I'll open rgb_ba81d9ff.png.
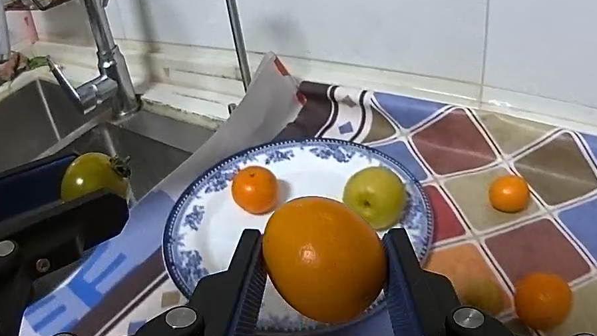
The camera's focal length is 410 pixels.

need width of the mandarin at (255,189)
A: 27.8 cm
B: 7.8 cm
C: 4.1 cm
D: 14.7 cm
C
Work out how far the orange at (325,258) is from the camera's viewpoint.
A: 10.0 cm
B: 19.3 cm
A
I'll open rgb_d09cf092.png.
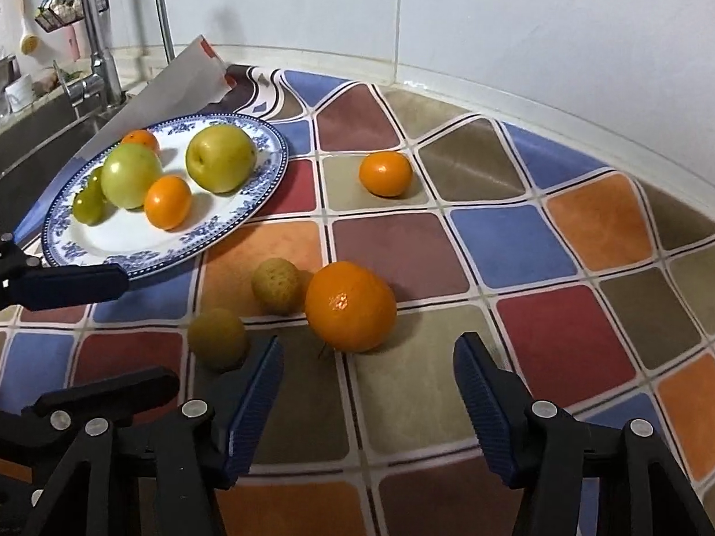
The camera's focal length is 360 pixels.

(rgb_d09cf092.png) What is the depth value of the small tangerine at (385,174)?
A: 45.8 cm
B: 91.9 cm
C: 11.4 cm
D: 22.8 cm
D
